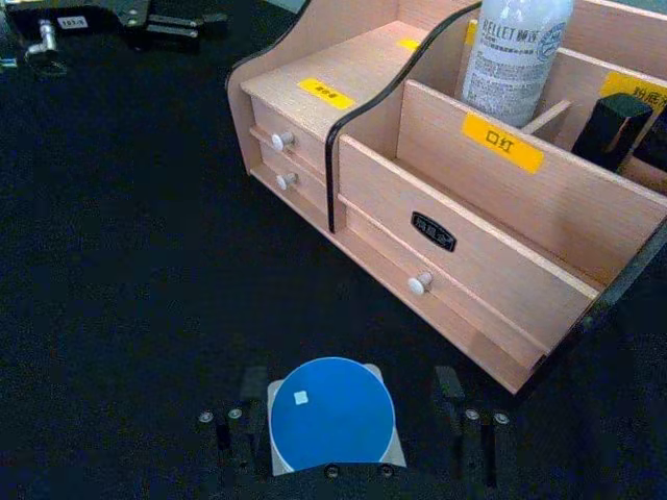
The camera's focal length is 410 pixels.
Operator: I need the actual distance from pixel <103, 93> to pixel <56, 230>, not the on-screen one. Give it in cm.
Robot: They're about 22.1 centimetres apart.
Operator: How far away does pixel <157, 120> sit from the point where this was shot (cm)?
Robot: Close to 42.9 centimetres.
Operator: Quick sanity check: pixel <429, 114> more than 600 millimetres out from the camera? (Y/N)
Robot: N
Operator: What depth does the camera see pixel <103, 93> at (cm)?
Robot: About 46.8 centimetres.
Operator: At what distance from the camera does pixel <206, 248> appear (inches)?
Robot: Estimated at 12.2 inches.
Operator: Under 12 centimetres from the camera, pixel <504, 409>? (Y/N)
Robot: N
